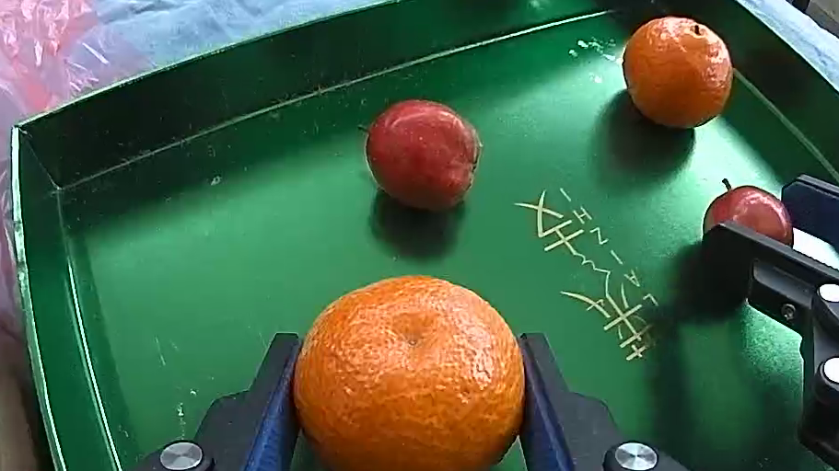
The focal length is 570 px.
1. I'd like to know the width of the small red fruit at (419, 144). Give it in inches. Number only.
1.3
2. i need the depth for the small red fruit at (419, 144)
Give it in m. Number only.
0.158
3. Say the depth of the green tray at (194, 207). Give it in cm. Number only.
17.3
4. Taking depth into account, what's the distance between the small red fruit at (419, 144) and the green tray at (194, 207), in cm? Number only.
7.5
